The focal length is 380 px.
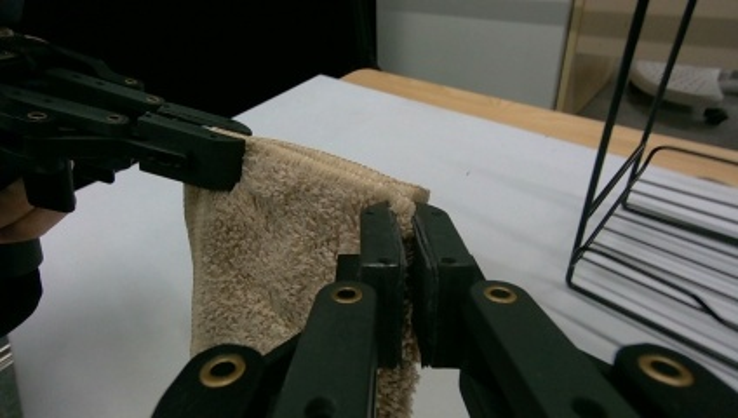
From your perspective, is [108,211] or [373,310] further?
[108,211]

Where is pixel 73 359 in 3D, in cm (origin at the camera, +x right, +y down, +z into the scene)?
(-22.2, 11.4, 28.3)

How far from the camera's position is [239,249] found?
0.16 meters

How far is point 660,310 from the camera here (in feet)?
0.81

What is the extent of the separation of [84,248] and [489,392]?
0.45 m

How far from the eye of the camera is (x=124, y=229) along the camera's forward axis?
40.3cm

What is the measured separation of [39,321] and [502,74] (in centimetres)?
157.1

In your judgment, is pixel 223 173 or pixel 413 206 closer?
pixel 413 206

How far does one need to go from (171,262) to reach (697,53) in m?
1.47

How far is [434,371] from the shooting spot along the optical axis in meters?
0.24

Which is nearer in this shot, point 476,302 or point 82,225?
point 476,302

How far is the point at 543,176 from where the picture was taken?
36.9 centimetres

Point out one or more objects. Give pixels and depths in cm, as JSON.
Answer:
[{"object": "rack", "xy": [662, 199], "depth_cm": 32.2}, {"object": "towel", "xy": [270, 235], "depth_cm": 14.9}]

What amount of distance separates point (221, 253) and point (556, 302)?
0.22 meters

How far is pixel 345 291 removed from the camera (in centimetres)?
7.1

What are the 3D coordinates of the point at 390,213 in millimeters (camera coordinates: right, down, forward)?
(6, 1, 97)

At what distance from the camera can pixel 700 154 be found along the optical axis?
0.38 m

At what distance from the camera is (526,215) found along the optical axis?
0.33m
